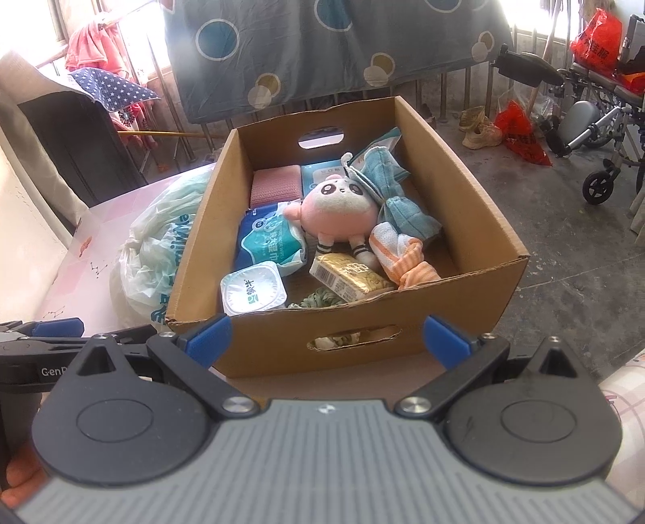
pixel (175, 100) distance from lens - 137.7 centimetres
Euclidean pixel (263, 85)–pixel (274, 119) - 106.1 centimetres
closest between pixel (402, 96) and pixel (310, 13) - pixel (310, 13)
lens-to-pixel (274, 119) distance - 47.3 centimetres
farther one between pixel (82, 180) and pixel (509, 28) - pixel (509, 28)
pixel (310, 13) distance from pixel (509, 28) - 104.0 centimetres
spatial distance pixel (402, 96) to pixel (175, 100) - 125.4 centimetres
